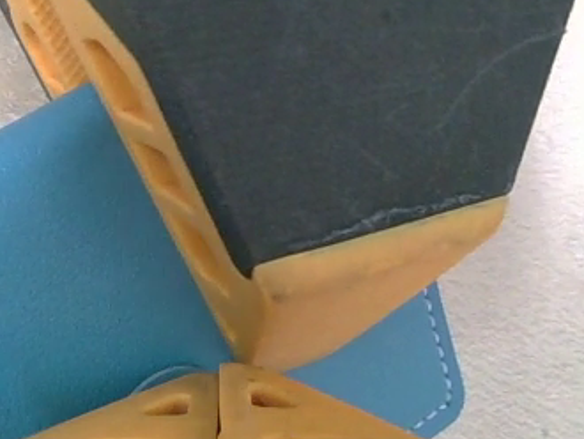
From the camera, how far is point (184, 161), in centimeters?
about 6.1 cm
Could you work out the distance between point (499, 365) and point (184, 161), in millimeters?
about 99 mm
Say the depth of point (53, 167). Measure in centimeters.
about 8.0 cm
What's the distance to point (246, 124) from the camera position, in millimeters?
about 61 mm
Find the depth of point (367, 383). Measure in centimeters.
about 11.4 cm
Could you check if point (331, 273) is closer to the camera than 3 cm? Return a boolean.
false
